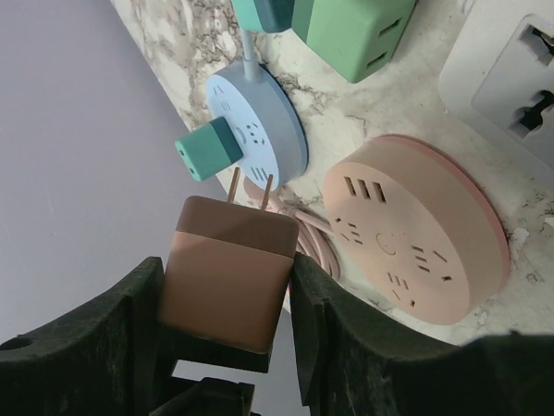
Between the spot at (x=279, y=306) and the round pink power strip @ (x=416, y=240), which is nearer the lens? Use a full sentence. In this photo, of the round pink power strip @ (x=416, y=240) and the spot at (x=279, y=306), the one closer to the camera is the spot at (x=279, y=306).
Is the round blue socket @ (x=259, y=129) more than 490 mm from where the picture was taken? no
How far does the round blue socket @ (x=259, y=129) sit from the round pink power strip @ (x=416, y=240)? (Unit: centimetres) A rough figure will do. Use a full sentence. The segment joining the round pink power strip @ (x=416, y=240) and the round blue socket @ (x=259, y=129) has a length of 14 cm.
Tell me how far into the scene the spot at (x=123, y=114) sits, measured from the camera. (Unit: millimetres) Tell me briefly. The spot at (x=123, y=114) is at a depth of 617 mm.
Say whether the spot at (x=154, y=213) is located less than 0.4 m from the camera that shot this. no
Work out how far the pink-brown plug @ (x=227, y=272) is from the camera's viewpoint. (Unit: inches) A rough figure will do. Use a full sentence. The pink-brown plug @ (x=227, y=272) appears at a camera distance of 5 in.
